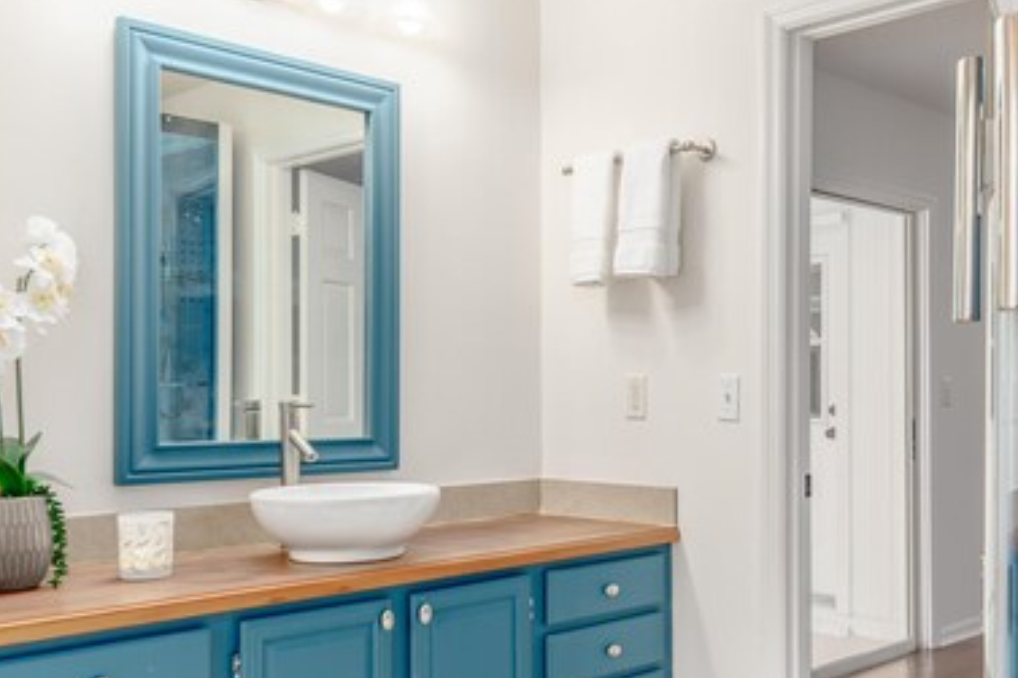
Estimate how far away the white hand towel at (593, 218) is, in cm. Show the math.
Endpoints: (592, 153), (592, 286)
Actual size: about 35.5 cm
Apparent size = 286 - 153 = 133 px
Focal length: about 1090 px
Depth = focal length * actual size / apparent size = 1090 * 35.5 / 133 = 290.9 cm
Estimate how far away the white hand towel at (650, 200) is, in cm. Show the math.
Endpoints: (648, 139), (645, 277)
Actual size: about 35.5 cm
Apparent size = sqrt((648 - 645)^2 + (277 - 139)^2) = 138 px
Depth = focal length * actual size / apparent size = 1090 * 35.5 / 138 = 280.4 cm
